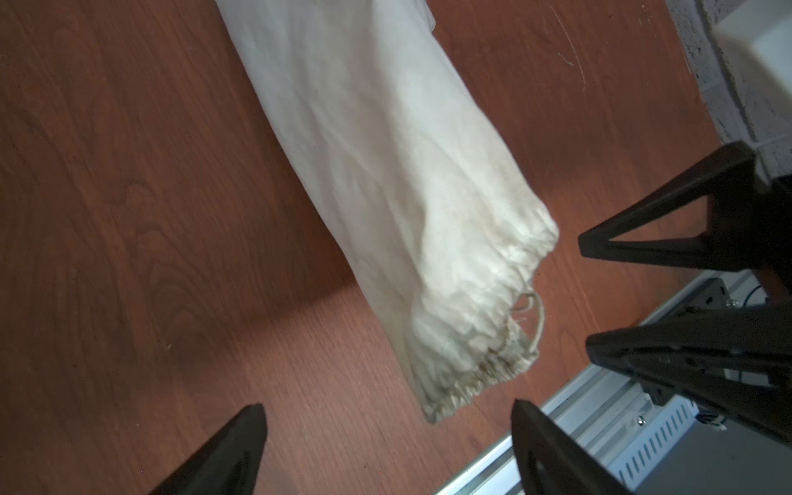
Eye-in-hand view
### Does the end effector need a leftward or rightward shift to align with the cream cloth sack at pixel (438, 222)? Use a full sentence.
Relative to my fingers, the cream cloth sack at pixel (438, 222) is on my right.

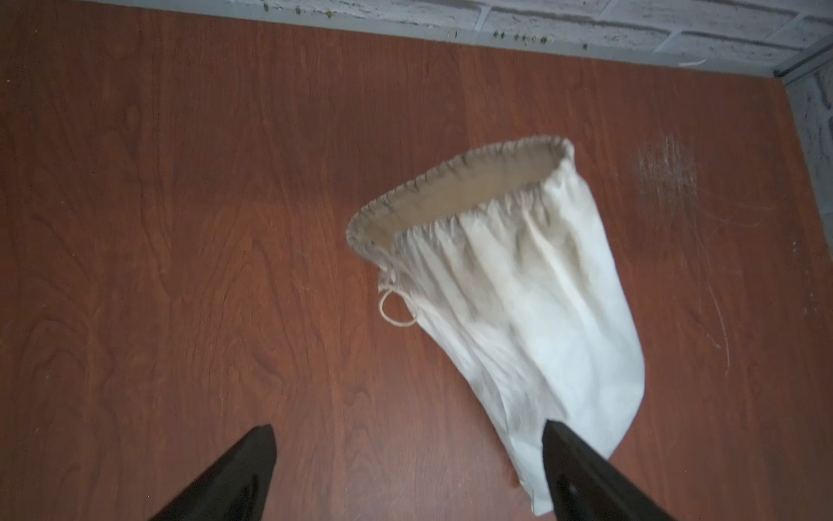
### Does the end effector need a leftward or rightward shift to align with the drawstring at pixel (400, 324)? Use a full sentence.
Relative to my fingers, the drawstring at pixel (400, 324) is on my left.

